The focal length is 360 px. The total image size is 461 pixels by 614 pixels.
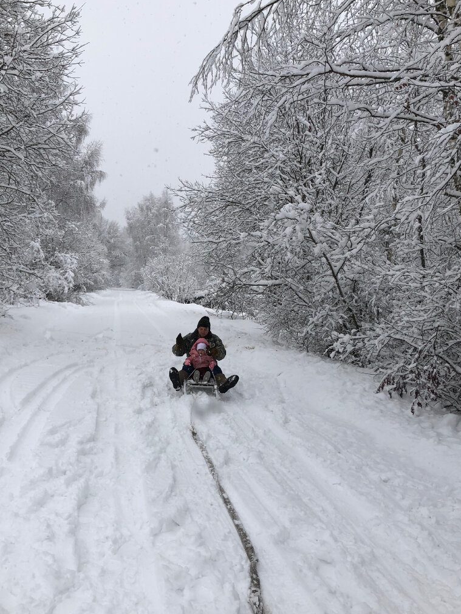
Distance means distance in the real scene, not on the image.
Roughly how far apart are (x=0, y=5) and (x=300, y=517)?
896 cm

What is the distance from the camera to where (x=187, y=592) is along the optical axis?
2.10 meters

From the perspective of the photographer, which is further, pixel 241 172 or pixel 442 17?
pixel 241 172

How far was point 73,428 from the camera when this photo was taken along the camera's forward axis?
4089 mm

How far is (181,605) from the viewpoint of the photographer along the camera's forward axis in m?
2.00

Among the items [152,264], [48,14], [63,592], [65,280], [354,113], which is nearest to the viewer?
[63,592]

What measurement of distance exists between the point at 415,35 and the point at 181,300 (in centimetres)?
2363

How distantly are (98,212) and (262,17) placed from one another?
22.7 meters

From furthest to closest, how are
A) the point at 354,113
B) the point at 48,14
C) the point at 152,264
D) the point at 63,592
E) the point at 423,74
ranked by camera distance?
the point at 152,264 > the point at 48,14 > the point at 354,113 > the point at 423,74 > the point at 63,592

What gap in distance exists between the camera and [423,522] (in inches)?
115

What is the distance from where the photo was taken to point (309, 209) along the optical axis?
553 cm

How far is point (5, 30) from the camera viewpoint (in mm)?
6411

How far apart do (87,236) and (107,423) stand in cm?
2179

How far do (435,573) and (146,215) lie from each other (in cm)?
5165

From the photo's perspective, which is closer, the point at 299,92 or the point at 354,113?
the point at 299,92

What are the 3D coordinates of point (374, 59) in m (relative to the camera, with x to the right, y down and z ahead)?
(1.73, -2.98, 4.59)

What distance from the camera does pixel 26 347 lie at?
25.1ft

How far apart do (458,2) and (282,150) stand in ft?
14.0

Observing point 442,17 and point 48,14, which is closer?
point 442,17

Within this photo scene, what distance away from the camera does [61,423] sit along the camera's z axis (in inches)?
164

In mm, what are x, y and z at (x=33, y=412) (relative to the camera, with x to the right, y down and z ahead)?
(-2533, 1352, 4376)

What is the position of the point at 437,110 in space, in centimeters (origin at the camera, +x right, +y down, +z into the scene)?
(352, -336, 650)

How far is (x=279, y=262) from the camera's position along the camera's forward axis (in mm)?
7682
